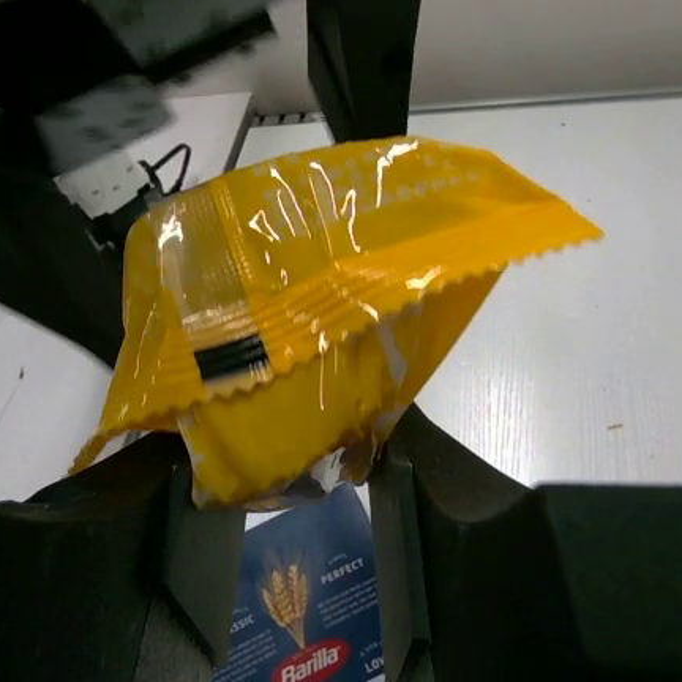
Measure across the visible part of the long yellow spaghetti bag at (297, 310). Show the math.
Physical span ≈ 5.0 cm
Edge pixels: (179, 195), (401, 411)
Span in the image = √((401 − 179)² + (411 − 195)²) = 310 px
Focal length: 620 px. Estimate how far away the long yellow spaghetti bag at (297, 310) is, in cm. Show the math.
Distance = focal length × physical span ÷ span in the image = 620 × 5.0 ÷ 310 = 10.0 cm
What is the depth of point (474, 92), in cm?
80.2
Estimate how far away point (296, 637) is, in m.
0.387
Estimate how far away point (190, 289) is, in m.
0.096
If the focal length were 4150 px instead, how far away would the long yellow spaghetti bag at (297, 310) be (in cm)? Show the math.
Distance = focal length × physical span ÷ span in the image = 4150 × 5.0 ÷ 310 = 66.9 cm
